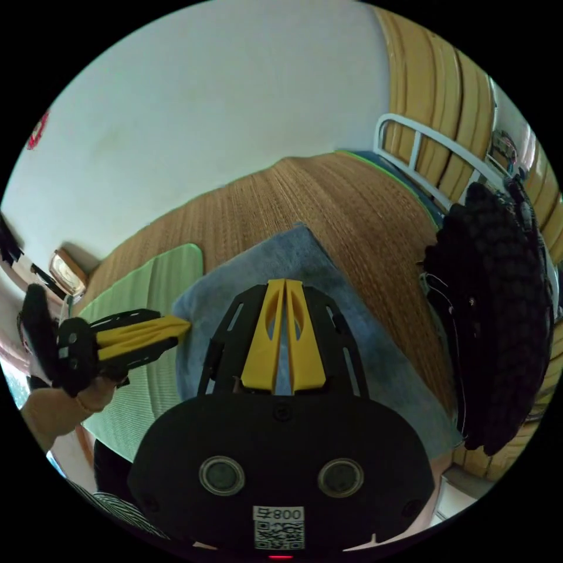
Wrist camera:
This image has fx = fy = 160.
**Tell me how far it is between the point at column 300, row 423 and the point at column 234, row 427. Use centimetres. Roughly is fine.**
About 2cm

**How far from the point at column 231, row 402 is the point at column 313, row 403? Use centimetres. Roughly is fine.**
About 3cm

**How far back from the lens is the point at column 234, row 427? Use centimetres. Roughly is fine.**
About 4cm

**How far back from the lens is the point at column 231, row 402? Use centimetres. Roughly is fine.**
About 5cm

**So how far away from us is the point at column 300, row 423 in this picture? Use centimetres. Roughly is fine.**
About 4cm

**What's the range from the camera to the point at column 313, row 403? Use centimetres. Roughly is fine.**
About 5cm

